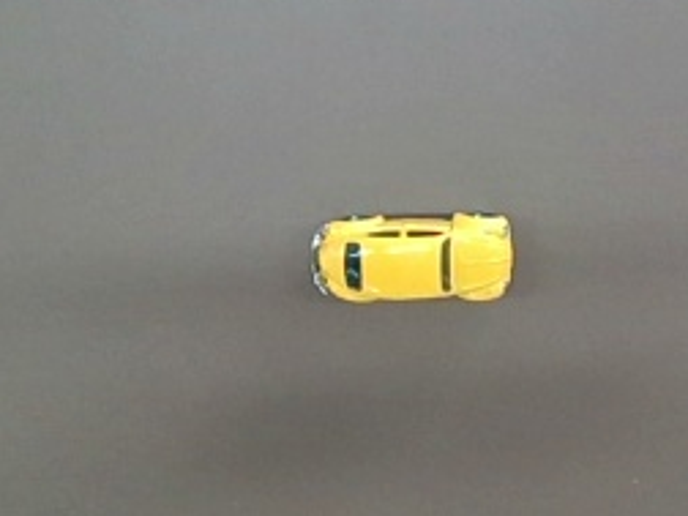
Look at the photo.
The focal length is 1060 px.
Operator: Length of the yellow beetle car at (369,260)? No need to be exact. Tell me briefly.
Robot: Best guess, 4 inches.
